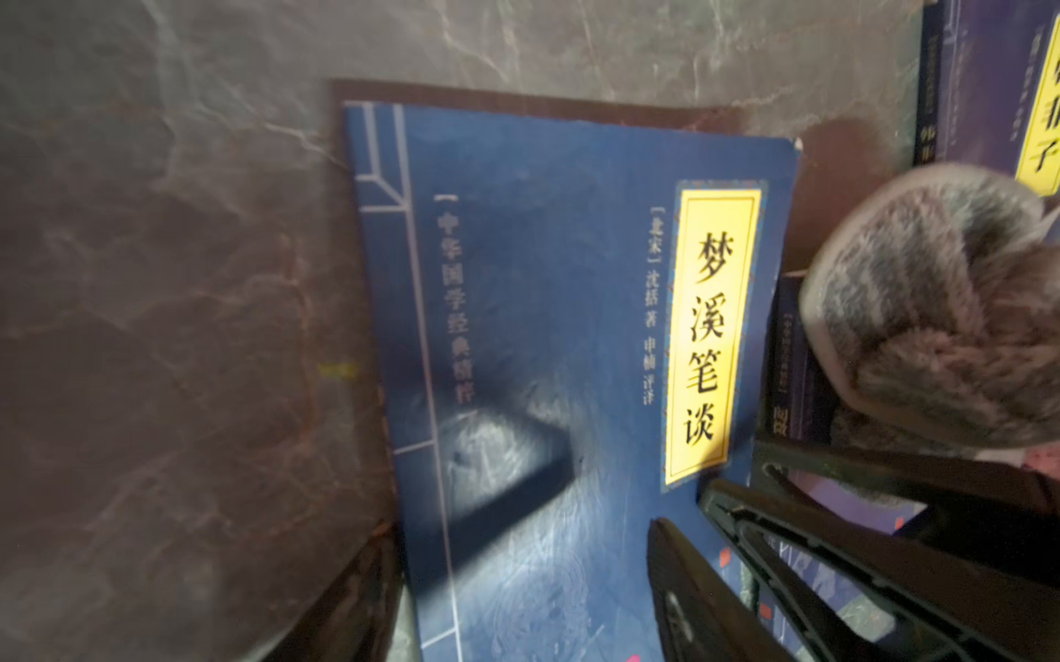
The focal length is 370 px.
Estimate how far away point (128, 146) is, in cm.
6.6
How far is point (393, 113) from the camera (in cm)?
7.6
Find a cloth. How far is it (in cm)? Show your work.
Pixel: (929, 298)
Opposite edges: (929, 165), (929, 441)
Size in the image = 441 - 165 = 276 px
True size ≈ 9.9 cm
Depth = focal length · true size / size in the image = 370 · 9.9 / 276 = 13.3 cm
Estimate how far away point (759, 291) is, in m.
0.132
